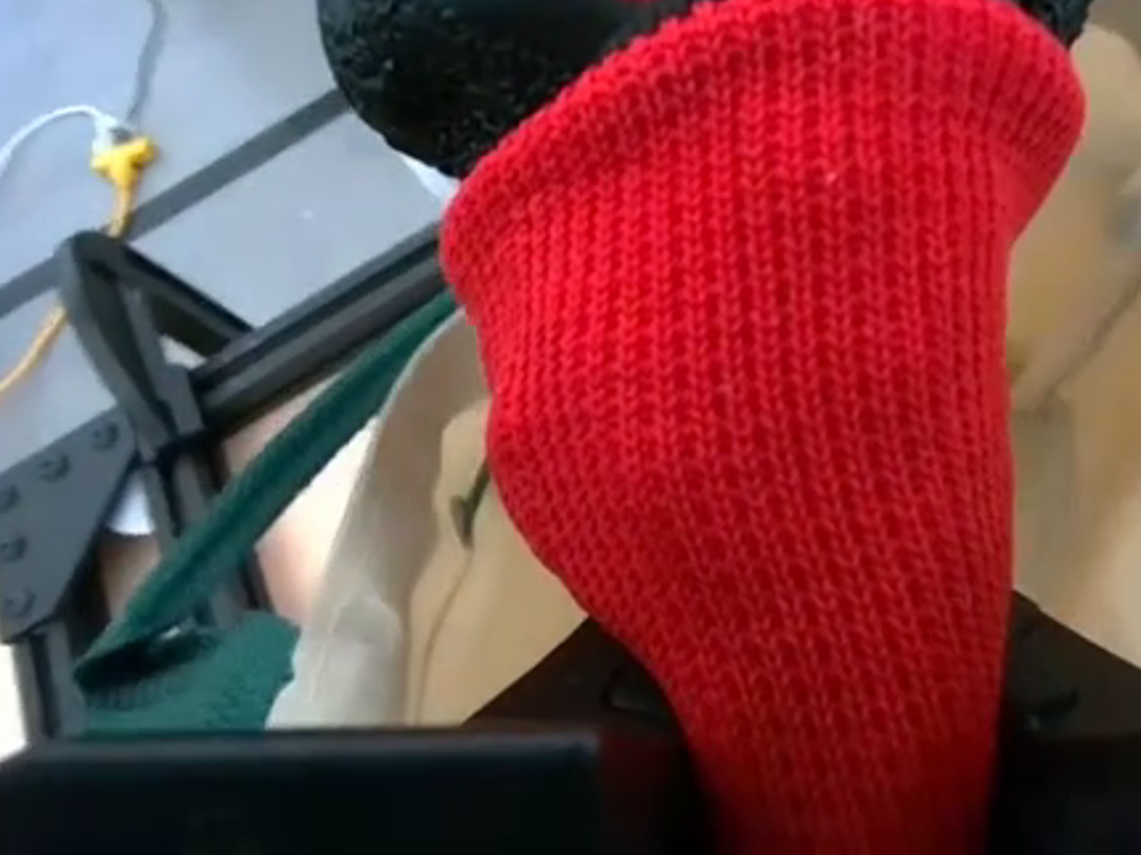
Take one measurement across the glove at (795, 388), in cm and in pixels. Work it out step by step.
Actual size ≈ 4.3 cm
Edge pixels: (482, 346), (1004, 417)
Apparent size = √((1004 − 482)² + (417 − 346)²) = 527 px
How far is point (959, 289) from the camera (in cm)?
6.5
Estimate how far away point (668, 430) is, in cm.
6.4
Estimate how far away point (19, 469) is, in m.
0.29
